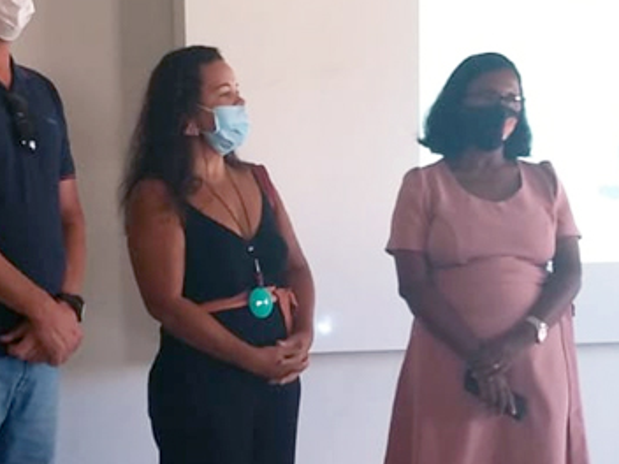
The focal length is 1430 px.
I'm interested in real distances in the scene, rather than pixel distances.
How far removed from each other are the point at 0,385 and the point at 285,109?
5.37ft

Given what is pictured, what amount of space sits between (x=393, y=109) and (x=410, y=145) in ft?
0.38

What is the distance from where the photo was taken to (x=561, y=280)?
3.27m

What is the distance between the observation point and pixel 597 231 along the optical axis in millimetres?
4363

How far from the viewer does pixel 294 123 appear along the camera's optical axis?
4.10 metres

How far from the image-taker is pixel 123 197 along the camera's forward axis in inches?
120

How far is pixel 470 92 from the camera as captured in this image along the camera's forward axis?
10.6 feet

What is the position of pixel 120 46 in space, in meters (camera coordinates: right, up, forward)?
(-0.53, 0.51, 4.04)

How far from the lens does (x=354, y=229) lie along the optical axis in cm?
415

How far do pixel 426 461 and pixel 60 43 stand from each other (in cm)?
163

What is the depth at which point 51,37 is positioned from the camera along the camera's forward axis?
3.99 metres

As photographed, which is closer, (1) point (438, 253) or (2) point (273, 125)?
(1) point (438, 253)

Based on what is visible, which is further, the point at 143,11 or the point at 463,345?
the point at 143,11

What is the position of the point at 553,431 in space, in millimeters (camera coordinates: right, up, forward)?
(544, -445, 3158)

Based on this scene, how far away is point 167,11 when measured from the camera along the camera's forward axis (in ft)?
13.4

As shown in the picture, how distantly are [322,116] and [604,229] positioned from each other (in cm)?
95

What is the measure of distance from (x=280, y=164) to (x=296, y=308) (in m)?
1.05

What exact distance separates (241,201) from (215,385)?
1.35 feet

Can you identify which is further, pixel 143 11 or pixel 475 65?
pixel 143 11

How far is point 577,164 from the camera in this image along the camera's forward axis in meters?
4.36

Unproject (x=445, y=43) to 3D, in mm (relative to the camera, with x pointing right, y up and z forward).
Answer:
(401, 553, 4245)
